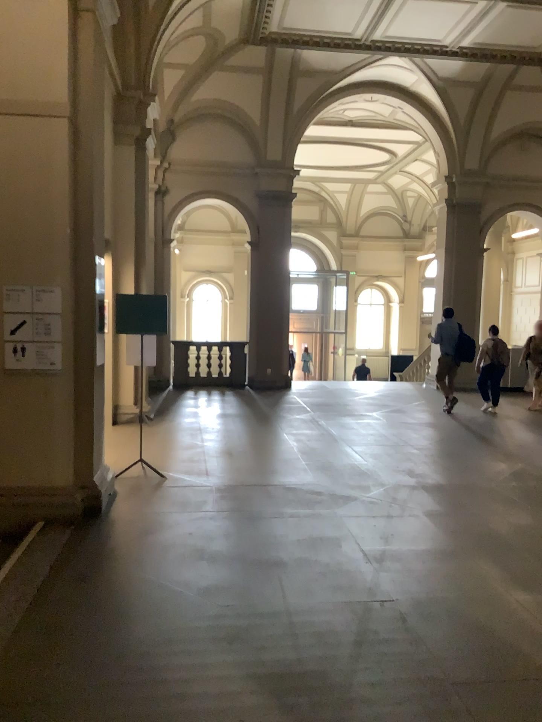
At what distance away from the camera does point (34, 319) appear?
184 inches

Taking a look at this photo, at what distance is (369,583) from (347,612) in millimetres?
400

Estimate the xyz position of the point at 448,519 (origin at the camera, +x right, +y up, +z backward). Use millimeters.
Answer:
(1446, -1341, -4883)

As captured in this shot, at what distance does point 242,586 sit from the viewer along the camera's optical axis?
3.61 m

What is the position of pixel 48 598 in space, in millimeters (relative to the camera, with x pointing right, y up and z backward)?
(-1262, -1394, -3438)

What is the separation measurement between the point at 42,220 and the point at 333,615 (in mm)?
3476

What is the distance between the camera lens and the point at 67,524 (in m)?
4.58

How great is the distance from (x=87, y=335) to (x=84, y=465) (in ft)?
3.46

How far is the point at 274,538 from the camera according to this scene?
438 cm

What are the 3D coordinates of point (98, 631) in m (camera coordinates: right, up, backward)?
(-0.87, -1.42, -3.08)

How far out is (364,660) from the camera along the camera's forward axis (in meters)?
2.88

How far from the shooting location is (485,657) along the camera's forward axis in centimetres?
294

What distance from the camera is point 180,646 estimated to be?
2951 mm

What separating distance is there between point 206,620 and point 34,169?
3.48 metres

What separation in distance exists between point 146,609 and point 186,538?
3.41 ft

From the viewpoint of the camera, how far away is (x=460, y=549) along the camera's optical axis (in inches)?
168

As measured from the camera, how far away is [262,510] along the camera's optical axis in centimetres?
499
